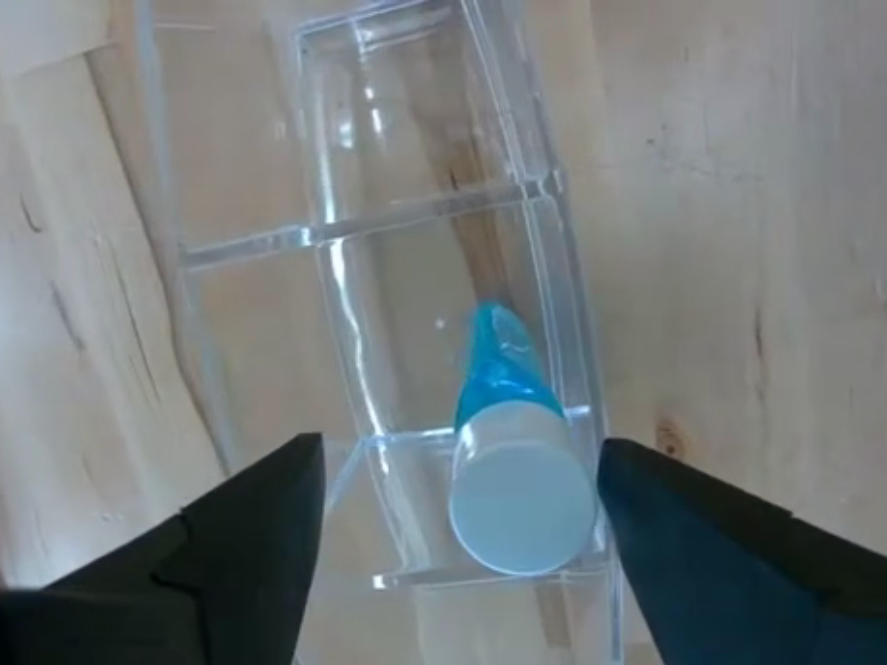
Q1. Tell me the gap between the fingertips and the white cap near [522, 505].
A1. 1.3 centimetres.

